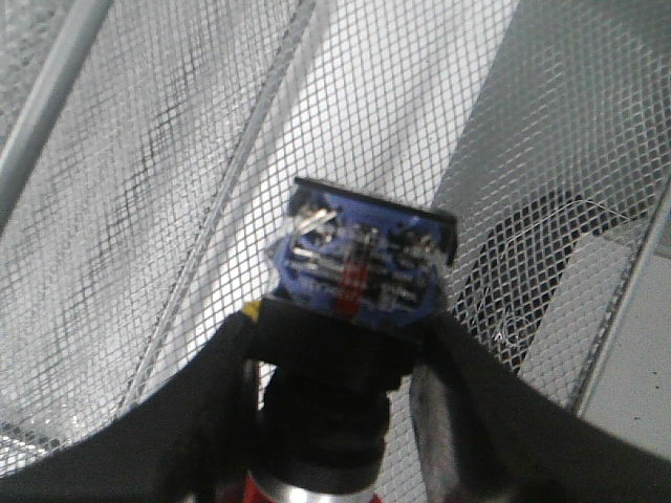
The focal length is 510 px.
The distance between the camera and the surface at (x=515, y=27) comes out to twenty-six centimetres.
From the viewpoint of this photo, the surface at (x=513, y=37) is twenty-six centimetres away.
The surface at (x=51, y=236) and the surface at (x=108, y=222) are three centimetres apart.
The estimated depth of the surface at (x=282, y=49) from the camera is twenty-six centimetres.
